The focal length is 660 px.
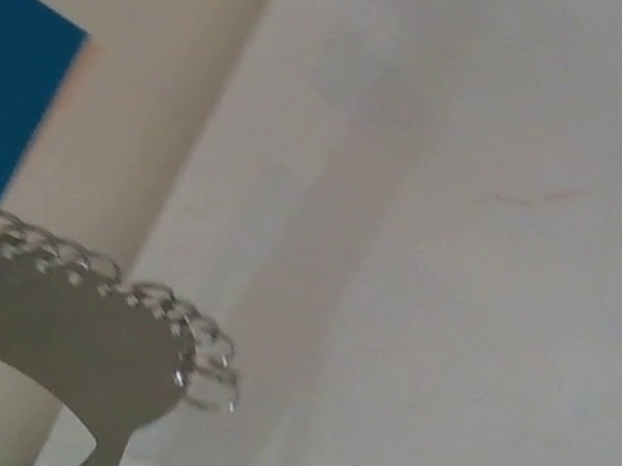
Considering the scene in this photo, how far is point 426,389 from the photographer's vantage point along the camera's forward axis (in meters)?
0.36

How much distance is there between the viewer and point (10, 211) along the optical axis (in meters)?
0.69

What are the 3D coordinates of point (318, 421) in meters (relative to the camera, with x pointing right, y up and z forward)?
(0.005, -0.119, 0.410)

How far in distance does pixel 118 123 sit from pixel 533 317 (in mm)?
544

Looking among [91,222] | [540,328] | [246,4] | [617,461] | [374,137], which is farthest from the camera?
[246,4]

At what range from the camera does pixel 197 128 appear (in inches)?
31.26

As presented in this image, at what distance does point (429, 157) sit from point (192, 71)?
0.42m

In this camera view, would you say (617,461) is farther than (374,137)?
No

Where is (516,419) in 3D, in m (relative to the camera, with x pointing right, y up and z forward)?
(0.101, -0.092, 0.312)

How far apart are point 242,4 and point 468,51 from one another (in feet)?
1.36

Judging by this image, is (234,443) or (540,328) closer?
(540,328)

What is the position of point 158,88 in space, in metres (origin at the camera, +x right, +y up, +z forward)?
(-0.168, 0.160, 0.761)

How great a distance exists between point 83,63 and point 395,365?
19.75 inches

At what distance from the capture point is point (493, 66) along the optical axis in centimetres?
43.9

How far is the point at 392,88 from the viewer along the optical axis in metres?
0.51

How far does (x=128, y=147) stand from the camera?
749 mm

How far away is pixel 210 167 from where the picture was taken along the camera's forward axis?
67.6cm

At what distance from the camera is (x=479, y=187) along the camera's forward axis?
1.311 feet

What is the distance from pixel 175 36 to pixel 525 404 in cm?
60.0

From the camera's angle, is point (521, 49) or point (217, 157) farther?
point (217, 157)

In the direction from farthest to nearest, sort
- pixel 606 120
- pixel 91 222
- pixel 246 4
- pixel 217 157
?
pixel 246 4, pixel 91 222, pixel 217 157, pixel 606 120

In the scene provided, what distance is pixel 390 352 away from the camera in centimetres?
39.3

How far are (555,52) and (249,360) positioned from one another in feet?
0.97
